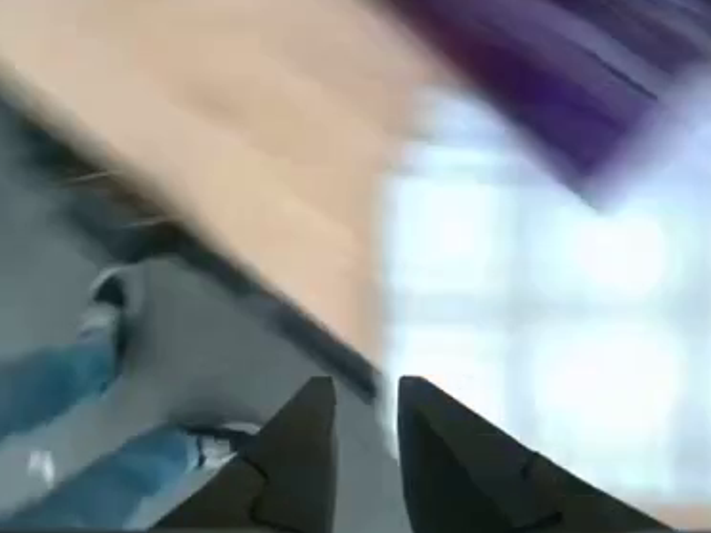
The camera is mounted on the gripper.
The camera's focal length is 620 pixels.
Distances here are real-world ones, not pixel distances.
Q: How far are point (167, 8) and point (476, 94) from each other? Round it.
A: Estimated: 17 cm.
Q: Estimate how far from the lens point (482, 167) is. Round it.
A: Maybe 30 cm.
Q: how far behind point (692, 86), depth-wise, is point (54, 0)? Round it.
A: Looks like 7 cm.
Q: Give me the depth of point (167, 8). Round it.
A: Close to 34 cm.
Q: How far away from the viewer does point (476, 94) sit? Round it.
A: Somewhere near 30 cm.
